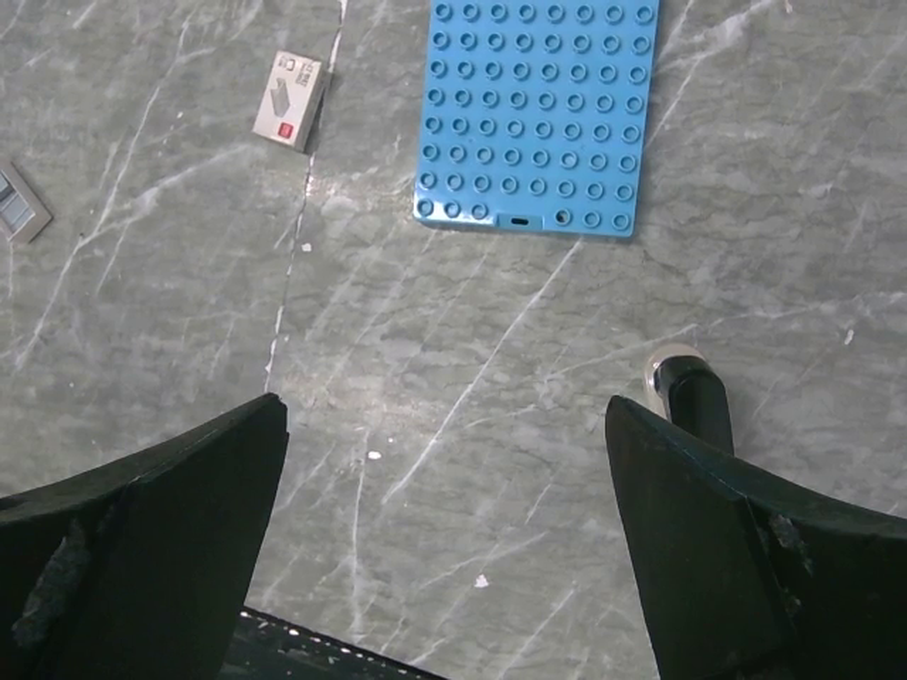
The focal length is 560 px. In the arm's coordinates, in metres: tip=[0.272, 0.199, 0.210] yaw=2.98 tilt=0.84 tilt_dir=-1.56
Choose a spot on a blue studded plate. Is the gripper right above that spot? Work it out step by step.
Blue studded plate: at (536, 98)
Where the gripper would land: (521, 349)
Gap right in the picture ≈ 0.010 m
Gap up in the picture ≈ 0.143 m
Picture right, in the arm's axes = (cos(yaw), sin(yaw)) = (cos(2.98), sin(2.98)) = (-0.987, 0.161)
Picture up, in the arm's axes = (-sin(yaw), cos(yaw)) = (-0.161, -0.987)
Move = gap right × picture right + gap up × picture up = 0.010 × (-0.987, 0.161) + 0.143 × (-0.161, -0.987) = (-0.033, -0.140) m
Target = tip + move = (0.272, 0.199) + (-0.033, -0.140) = (0.239, 0.059) m
Length of the move = √((-0.033)² + (-0.140)²) = 0.144 m
Lined up (within 0.02 m)? 0.144 ≥ 0.02, so no
